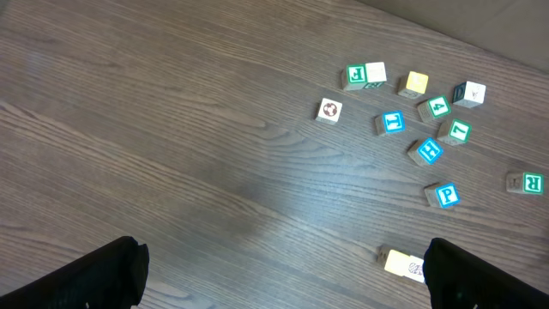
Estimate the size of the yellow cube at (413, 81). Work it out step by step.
Actual span: about 4.0 cm
Edges: (410, 98), (416, 72)
Apparent span = sqrt((416 - 410)^2 + (98 - 72)^2) = 27 px
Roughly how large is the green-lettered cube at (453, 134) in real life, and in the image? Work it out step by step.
Actual span: about 4.0 cm
Edges: (450, 144), (458, 119)
Apparent span = sqrt((458 - 450)^2 + (144 - 119)^2) = 26 px
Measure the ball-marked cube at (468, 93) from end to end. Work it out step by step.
Actual span: about 3.8 cm
Edges: (466, 106), (471, 82)
Apparent span = sqrt((471 - 466)^2 + (106 - 82)^2) = 25 px
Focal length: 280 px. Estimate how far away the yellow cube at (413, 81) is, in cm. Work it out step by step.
Depth = focal length * actual span / apparent span = 280 * 4.0 / 27 = 41.5 cm
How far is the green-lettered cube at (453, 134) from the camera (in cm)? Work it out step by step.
Depth = focal length * actual span / apparent span = 280 * 4.0 / 26 = 43.1 cm
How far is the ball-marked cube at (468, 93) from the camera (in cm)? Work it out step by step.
Depth = focal length * actual span / apparent span = 280 * 3.8 / 25 = 42.6 cm
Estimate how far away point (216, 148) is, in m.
0.437
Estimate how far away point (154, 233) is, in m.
0.419
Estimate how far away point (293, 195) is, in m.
0.434
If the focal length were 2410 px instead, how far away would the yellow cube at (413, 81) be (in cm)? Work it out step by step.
Depth = focal length * actual span / apparent span = 2410 * 4.0 / 27 = 357.0 cm
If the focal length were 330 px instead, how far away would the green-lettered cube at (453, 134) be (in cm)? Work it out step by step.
Depth = focal length * actual span / apparent span = 330 * 4.0 / 26 = 50.8 cm
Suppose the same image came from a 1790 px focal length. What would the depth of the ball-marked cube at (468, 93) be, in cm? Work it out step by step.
Depth = focal length * actual span / apparent span = 1790 * 3.8 / 25 = 272.1 cm
